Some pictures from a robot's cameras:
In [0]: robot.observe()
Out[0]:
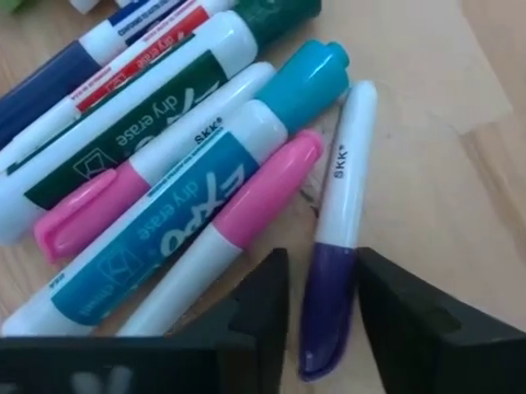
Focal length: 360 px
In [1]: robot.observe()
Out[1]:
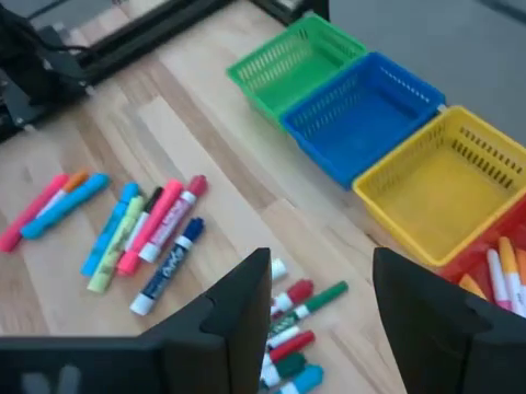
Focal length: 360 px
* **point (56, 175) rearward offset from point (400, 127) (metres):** 0.090
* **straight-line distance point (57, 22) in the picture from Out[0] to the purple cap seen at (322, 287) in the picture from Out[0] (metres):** 0.119
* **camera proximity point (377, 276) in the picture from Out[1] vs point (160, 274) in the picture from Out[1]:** point (377, 276) in the picture from Out[1]
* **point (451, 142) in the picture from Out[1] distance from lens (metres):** 0.394
